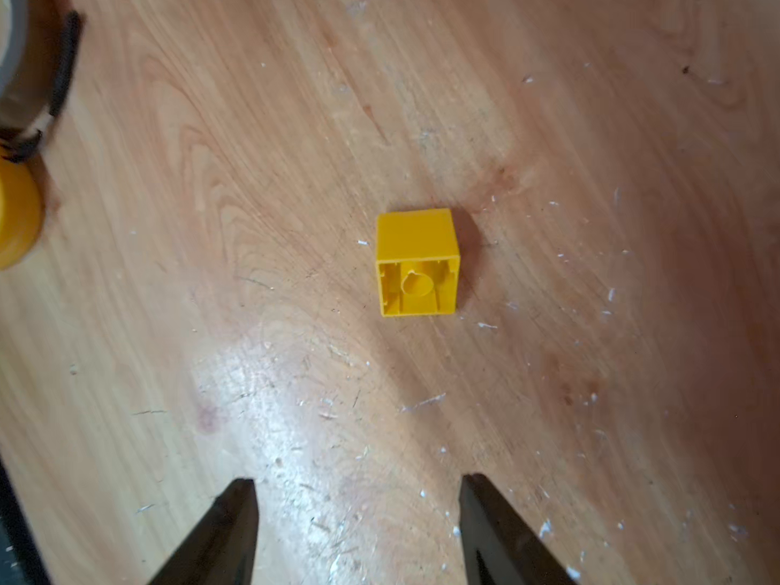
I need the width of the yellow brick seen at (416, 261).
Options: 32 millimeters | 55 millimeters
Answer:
32 millimeters
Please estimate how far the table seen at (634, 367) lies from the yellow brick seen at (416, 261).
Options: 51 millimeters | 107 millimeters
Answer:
107 millimeters
